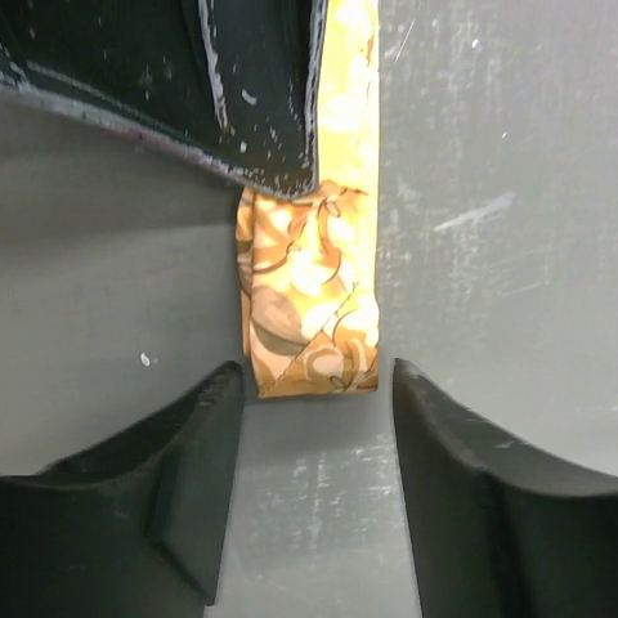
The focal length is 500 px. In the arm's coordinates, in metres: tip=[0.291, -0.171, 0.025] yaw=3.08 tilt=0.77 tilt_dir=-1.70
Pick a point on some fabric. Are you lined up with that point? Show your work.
Fabric: at (308, 247)
Spot straight below the gripper: (316, 374)
Error right in the picture ~ -0.002 m
Error up in the picture ~ 0.037 m
Picture right, in the arm's axes = (cos(yaw), sin(yaw)) = (cos(3.08), sin(3.08)) = (-0.998, 0.062)
Picture up, in the arm's axes = (-sin(yaw), cos(yaw)) = (-0.062, -0.998)
Move = error right * picture right + error up * picture up = -0.002 * (-0.998, 0.062) + 0.037 * (-0.062, -0.998) = (0.000, -0.037) m
Goal = tip + move = (0.291, -0.171) + (0.000, -0.037) = (0.291, -0.208) m
Length of the move = sqrt(0.000**2 + (-0.037)**2) = 0.037 m
Lined up (within 0.02 m)? 0.037 >= 0.02, so no
